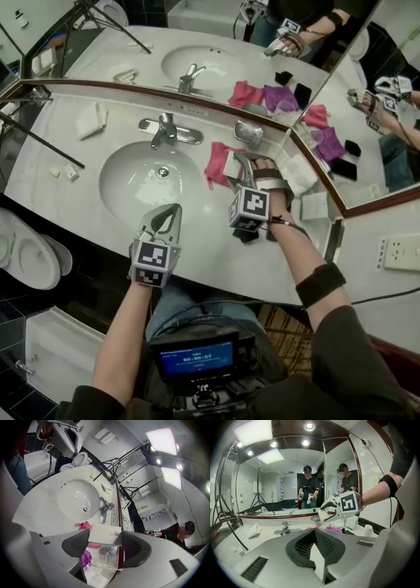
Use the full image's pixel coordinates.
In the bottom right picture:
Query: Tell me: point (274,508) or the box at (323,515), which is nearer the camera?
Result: the box at (323,515)
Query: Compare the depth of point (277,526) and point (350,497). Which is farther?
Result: point (277,526)
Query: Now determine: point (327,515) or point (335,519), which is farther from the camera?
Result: point (327,515)
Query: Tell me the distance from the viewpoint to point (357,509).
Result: approximately 11.6 centimeters
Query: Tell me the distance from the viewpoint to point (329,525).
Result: approximately 45.4 centimeters
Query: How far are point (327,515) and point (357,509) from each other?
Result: approximately 16.8 centimeters
